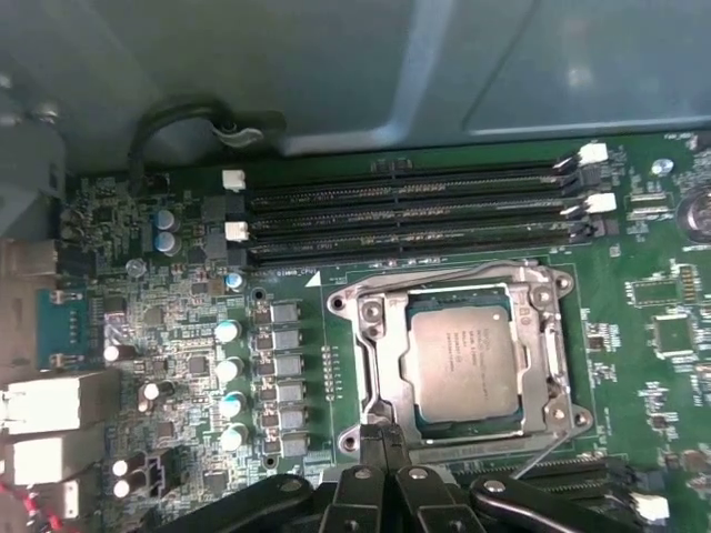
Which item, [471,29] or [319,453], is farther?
[319,453]

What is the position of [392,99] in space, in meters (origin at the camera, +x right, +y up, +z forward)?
(0.013, 0.061, 0.155)

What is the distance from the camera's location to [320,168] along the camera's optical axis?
187mm

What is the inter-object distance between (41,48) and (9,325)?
97mm

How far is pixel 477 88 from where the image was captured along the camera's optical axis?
0.15 metres

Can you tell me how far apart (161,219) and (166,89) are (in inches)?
2.23

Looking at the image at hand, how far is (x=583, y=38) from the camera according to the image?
0.12 meters

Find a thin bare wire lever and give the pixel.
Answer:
(544, 453)

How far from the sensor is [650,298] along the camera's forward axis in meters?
0.18

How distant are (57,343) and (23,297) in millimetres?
21

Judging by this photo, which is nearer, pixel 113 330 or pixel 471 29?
pixel 471 29

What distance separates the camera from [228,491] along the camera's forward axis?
0.17 meters

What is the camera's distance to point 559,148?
0.622 ft

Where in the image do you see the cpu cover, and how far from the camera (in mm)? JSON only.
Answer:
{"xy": [556, 368], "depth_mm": 173}

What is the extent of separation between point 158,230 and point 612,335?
0.19 m

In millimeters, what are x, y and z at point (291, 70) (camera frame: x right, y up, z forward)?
(-20, 62, 134)

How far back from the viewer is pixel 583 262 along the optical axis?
0.18 m

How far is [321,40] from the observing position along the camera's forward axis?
0.12m
